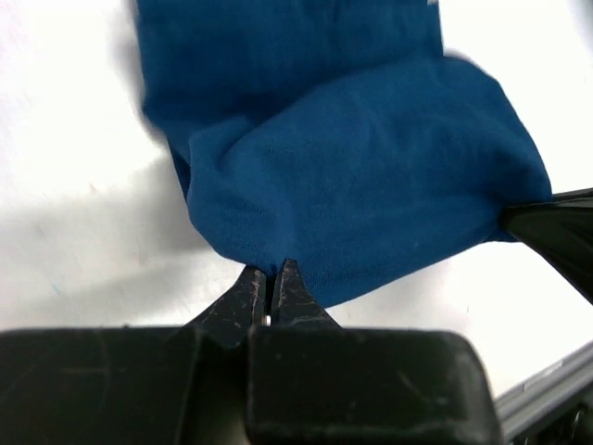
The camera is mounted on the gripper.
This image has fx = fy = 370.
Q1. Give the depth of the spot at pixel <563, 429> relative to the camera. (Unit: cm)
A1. 40.7 cm.

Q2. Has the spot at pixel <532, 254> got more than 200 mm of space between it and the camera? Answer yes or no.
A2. Yes.

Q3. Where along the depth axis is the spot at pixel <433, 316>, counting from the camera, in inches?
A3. 11.8 in.

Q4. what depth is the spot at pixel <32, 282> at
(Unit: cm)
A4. 17.0 cm.

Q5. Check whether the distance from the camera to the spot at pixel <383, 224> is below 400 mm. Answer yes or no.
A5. Yes.

